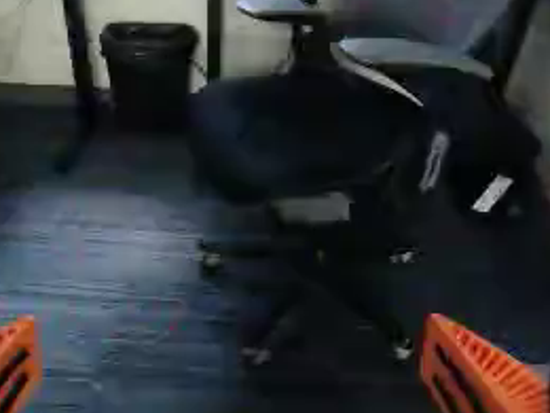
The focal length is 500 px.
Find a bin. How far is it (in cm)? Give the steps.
Position in the image: (151, 73)
Opposite edges: (145, 129), (149, 23)
Span in the image = √((149 - 145)² + (129 - 23)²) = 106 px
True span ≈ 42.3 cm
Depth = focal length × true span / span in the image = 500 × 42.3 / 106 = 199.5 cm
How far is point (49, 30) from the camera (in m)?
2.170
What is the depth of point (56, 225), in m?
1.635
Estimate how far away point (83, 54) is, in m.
2.039
